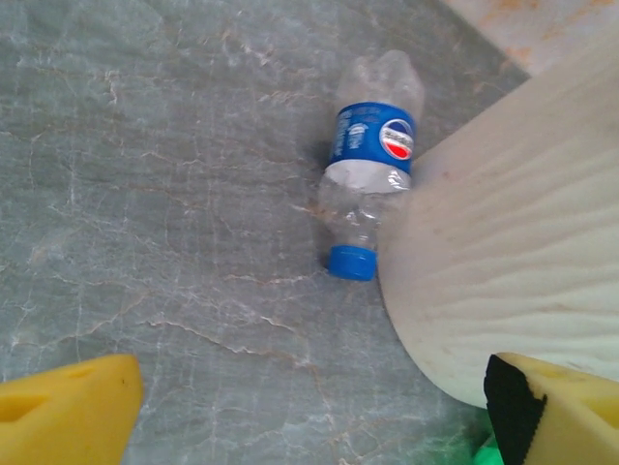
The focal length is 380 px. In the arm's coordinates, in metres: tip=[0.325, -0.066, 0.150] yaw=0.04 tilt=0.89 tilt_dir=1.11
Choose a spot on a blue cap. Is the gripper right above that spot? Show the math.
Blue cap: pixel (351, 262)
Going straight down, the gripper lands at: (188, 362)
Error right in the image ≈ 0.087 m
Error up in the image ≈ 0.059 m
Image right, in the arm's axes = (cos(yaw), sin(yaw)) = (cos(0.04), sin(0.04)) = (0.999, 0.040)
Image up, in the arm's axes = (-sin(yaw), cos(yaw)) = (-0.040, 0.999)
Move = error right × image right + error up × image up = 0.087 × (0.999, 0.040) + 0.059 × (-0.040, 0.999) = (0.085, 0.062) m
Goal = tip + move = (0.325, -0.066) + (0.085, 0.062) = (0.410, -0.004) m
Distance to move = √(0.085² + 0.062²) = 0.105 m
Lined up (within 0.02 m)? 0.105 ≥ 0.02, so no
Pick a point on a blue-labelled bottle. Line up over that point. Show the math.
Blue-labelled bottle: pixel (379, 99)
Going straight down, the gripper lands at: (188, 362)
Error right in the image ≈ 0.098 m
Error up in the image ≈ 0.162 m
Image right, in the arm's axes = (cos(yaw), sin(yaw)) = (cos(0.04), sin(0.04)) = (0.999, 0.040)
Image up, in the arm's axes = (-sin(yaw), cos(yaw)) = (-0.040, 0.999)
Move = error right × image right + error up × image up = 0.098 × (0.999, 0.040) + 0.162 × (-0.040, 0.999) = (0.091, 0.166) m
Goal = tip + move = (0.325, -0.066) + (0.091, 0.166) = (0.416, 0.100) m
Distance to move = √(0.091² + 0.166²) = 0.189 m
Already lined up (within 0.02 m)? 0.189 ≥ 0.02, so no
